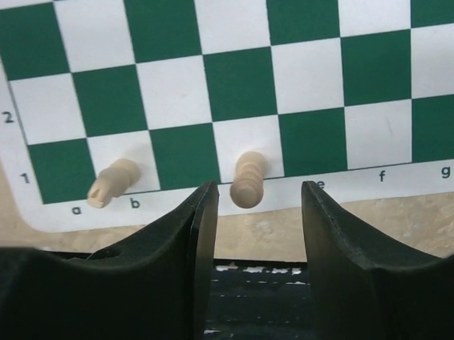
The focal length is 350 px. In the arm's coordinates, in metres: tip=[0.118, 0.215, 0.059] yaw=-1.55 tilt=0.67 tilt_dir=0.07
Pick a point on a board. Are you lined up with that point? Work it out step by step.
Board: at (387, 69)
Spot straight below the gripper: (264, 160)
Gap right in the image ≈ 0.066 m
Gap up in the image ≈ 0.051 m
Image right, in the arm's axes = (cos(yaw), sin(yaw)) = (cos(-1.55), sin(-1.55)) = (0.021, -1.000)
Image up, in the arm's axes = (-sin(yaw), cos(yaw)) = (1.000, 0.021)
Move = gap right * image right + gap up * image up = 0.066 * (0.021, -1.000) + 0.051 * (1.000, 0.021) = (0.052, -0.065) m
Goal = tip + move = (0.118, 0.215) + (0.052, -0.065) = (0.170, 0.150) m
Length of the move = sqrt(0.052^2 + (-0.065)^2) = 0.083 m
Lined up (within 0.02 m)? 0.083 >= 0.02, so no
